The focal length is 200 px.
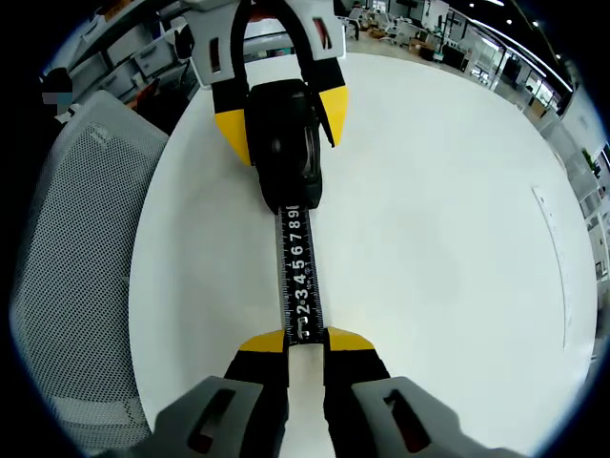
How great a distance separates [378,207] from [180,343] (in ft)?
0.647

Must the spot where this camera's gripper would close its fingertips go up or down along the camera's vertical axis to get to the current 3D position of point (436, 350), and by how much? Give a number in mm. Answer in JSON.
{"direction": "down", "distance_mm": 25}

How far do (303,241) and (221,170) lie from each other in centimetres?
11.9

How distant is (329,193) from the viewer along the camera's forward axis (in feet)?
0.541

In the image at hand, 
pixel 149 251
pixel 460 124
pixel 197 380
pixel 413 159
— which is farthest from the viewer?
pixel 460 124

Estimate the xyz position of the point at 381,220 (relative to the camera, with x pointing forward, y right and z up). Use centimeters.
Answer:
(15.3, 5.9, 1.2)

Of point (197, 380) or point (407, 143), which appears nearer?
point (197, 380)

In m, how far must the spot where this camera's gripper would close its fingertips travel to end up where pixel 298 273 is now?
0.039

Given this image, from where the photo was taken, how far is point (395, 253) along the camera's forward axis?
0.142 meters

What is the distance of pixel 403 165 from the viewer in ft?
0.577

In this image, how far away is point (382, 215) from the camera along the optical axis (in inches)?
6.11

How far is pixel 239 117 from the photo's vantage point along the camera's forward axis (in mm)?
112

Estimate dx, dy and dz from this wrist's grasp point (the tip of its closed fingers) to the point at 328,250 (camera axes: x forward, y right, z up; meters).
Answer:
(0.020, 0.011, 0.051)

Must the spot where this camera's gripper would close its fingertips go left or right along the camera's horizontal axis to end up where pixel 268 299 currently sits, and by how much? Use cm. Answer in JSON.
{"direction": "left", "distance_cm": 3.2}

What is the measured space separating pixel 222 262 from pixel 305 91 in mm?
137

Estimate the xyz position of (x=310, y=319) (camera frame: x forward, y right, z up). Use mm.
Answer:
(116, 1, -51)

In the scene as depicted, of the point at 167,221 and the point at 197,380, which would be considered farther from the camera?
the point at 167,221

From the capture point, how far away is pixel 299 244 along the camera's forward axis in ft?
0.449

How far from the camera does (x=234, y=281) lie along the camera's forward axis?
140 mm

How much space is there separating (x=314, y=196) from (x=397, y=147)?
122 mm

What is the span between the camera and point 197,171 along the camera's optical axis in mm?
187

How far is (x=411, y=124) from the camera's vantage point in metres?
0.204

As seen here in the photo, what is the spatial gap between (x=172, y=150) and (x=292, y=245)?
224mm

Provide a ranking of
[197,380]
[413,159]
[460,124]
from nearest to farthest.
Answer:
1. [197,380]
2. [413,159]
3. [460,124]

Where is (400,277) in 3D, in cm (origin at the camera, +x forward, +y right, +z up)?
(13.5, 6.8, -3.0)

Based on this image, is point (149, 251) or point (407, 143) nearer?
point (149, 251)

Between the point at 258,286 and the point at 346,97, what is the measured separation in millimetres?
146
